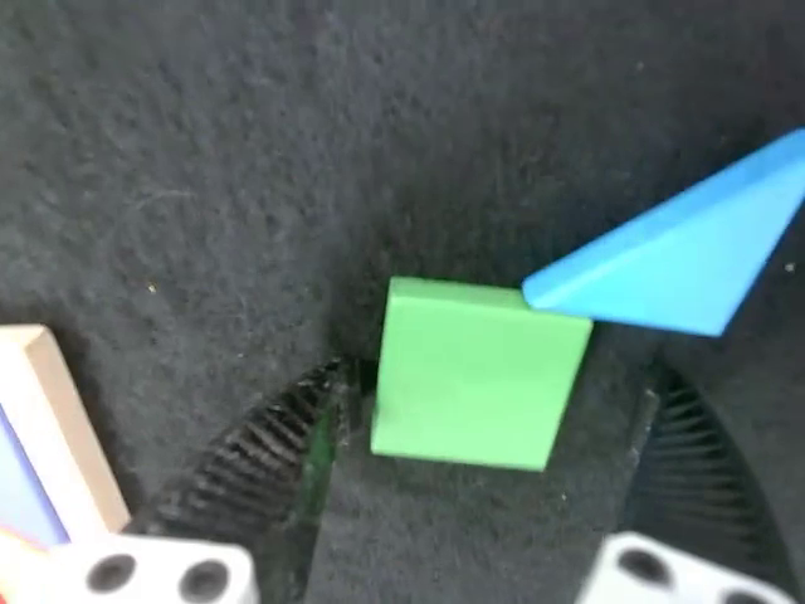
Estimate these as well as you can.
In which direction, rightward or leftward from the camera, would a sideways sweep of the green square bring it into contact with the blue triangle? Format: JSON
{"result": "rightward"}

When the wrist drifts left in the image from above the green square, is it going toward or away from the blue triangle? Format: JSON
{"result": "away from"}

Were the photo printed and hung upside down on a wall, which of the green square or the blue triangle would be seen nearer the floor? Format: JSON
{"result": "the blue triangle"}

